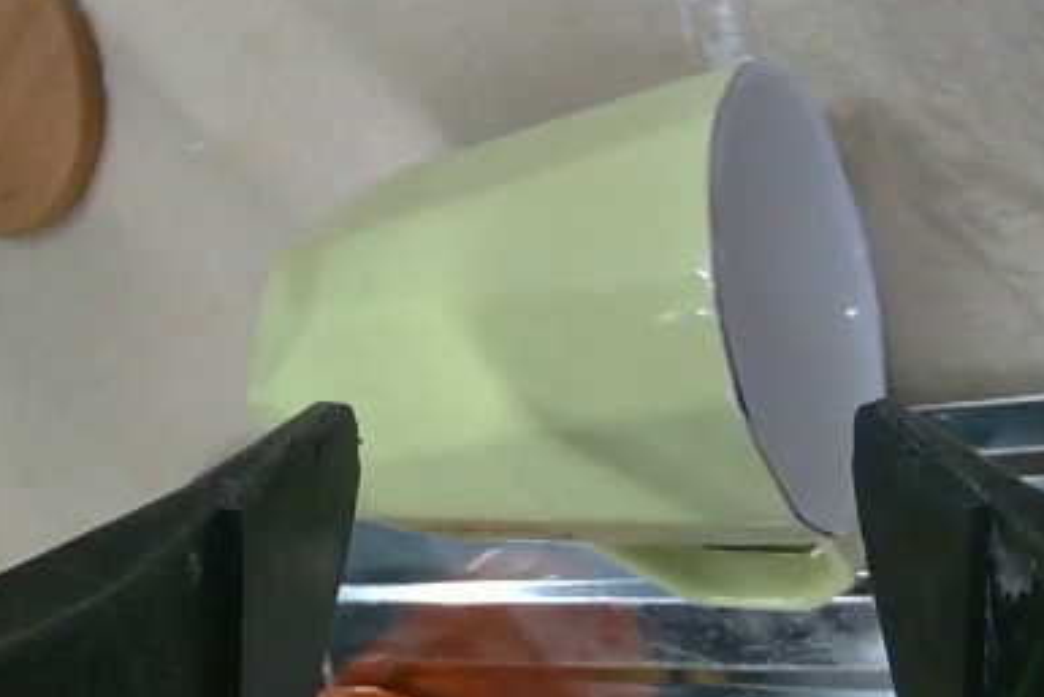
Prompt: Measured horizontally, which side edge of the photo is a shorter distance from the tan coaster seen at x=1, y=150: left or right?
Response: left

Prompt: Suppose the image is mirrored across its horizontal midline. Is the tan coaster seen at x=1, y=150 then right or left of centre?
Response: left

